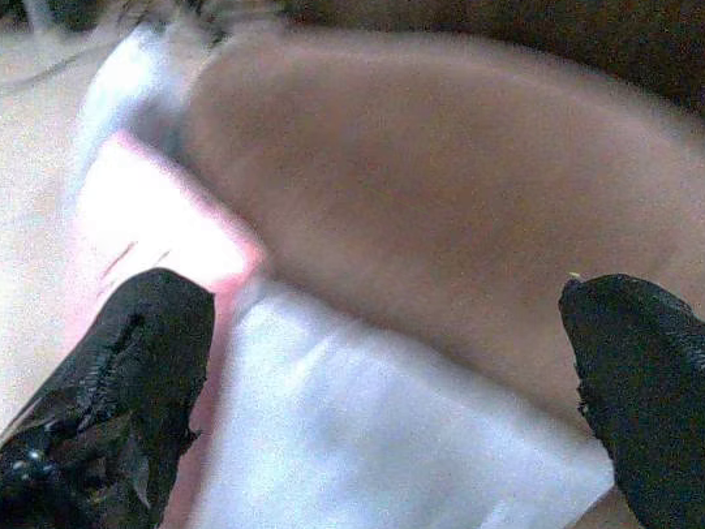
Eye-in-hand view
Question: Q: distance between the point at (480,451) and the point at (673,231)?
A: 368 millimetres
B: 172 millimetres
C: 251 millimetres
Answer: C

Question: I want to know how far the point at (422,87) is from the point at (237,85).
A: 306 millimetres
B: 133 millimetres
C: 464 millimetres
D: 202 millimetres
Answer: D

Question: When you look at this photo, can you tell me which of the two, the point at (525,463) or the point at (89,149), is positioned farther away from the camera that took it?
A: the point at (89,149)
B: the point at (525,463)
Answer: A

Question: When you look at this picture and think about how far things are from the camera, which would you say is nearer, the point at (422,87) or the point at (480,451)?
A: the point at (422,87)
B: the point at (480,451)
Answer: B

